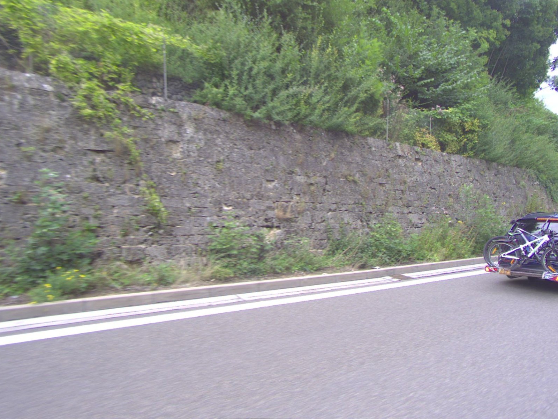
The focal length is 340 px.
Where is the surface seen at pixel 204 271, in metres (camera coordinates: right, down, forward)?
(-1.49, 1.18, 6.74)

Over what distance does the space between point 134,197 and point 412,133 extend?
35.6 ft

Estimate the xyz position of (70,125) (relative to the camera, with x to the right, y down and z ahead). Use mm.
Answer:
(-3946, -1525, 6294)

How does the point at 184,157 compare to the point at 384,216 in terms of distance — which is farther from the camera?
the point at 384,216

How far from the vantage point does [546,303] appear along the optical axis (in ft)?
19.8

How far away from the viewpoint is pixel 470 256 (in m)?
6.93

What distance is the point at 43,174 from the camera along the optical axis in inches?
210

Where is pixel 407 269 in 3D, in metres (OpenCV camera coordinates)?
(3.37, 1.52, 9.21)

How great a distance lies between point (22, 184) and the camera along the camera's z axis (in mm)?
5647

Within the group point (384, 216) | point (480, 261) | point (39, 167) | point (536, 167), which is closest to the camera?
point (39, 167)

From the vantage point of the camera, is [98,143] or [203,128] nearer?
[98,143]

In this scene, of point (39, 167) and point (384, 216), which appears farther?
point (384, 216)

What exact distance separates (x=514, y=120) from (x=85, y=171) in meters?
19.6

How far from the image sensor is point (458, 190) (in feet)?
45.6

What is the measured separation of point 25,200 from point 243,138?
475 cm

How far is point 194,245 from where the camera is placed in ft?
23.2

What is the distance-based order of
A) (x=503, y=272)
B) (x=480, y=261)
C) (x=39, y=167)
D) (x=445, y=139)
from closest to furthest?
(x=39, y=167)
(x=503, y=272)
(x=480, y=261)
(x=445, y=139)

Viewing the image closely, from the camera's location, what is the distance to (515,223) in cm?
643

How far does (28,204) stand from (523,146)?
22630mm

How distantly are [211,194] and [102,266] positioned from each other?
2655 millimetres

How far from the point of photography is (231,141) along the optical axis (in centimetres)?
827

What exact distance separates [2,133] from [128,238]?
2703mm

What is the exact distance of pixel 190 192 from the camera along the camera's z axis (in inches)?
290
